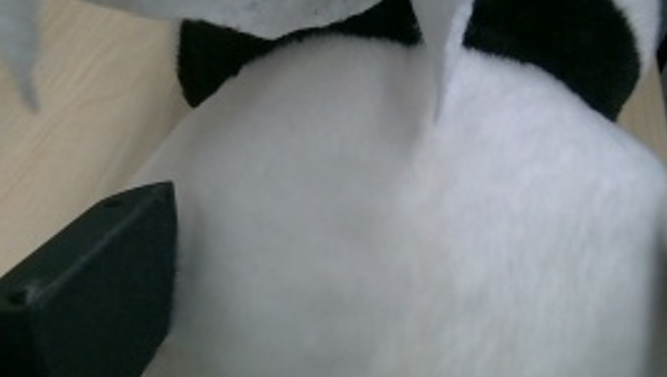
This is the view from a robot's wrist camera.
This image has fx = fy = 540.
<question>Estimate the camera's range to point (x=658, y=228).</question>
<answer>The distance from the camera to point (x=658, y=228) is 8.0cm.</answer>
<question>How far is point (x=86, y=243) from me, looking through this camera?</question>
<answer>The distance between the camera and point (x=86, y=243) comes out to 7.0cm.</answer>
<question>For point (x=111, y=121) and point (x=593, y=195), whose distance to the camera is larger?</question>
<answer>As for point (x=111, y=121) and point (x=593, y=195), the farther away is point (x=111, y=121).</answer>
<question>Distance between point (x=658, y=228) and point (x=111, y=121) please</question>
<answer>The distance of point (x=658, y=228) from point (x=111, y=121) is about 20.3cm.</answer>
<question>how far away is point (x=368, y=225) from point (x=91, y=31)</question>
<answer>The direct distance between point (x=91, y=31) and point (x=368, y=225) works out to 21.7cm.</answer>
